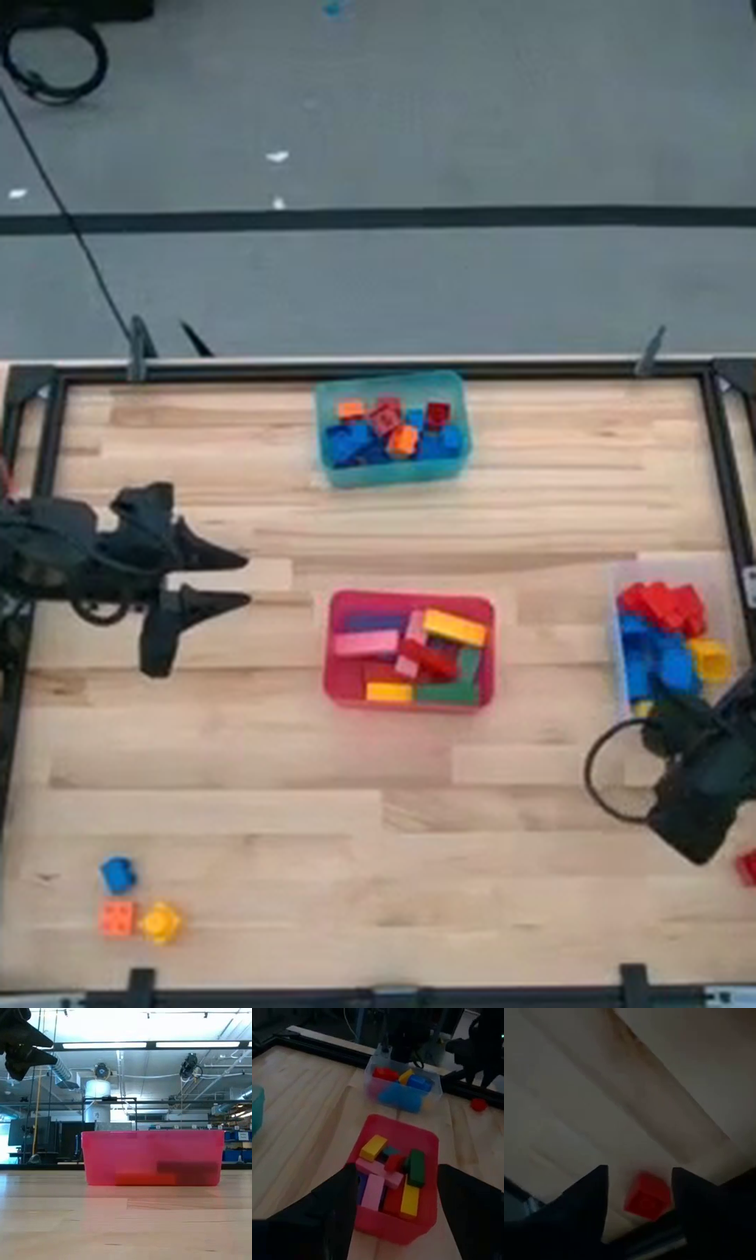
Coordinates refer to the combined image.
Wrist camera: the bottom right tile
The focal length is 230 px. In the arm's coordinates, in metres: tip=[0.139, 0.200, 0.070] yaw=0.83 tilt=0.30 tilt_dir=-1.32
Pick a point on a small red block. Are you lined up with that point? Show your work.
Small red block: pixel (645, 1196)
Spot straight below the gripper: (652, 1102)
Offset right in the picture: about 0.001 m
Offset up in the picture: about -0.080 m
Picture right, in the arm's axes = (cos(yaw), sin(yaw)) = (cos(0.83), sin(0.83)) = (0.675, 0.738)
Picture up, in the arm's axes = (-sin(yaw), cos(yaw)) = (-0.738, 0.675)
Move = offset right * picture right + offset up * picture up = 0.001 * (0.675, 0.738) + (-0.080) * (-0.738, 0.675) = (0.060, -0.053) m
New position = tip + move = (0.139, 0.200) + (0.060, -0.053) = (0.199, 0.147) m
Distance to move = sqrt(0.060^2 + (-0.053)^2) = 0.080 m
Lined up (within 0.02 m)? 0.080 >= 0.02, so no
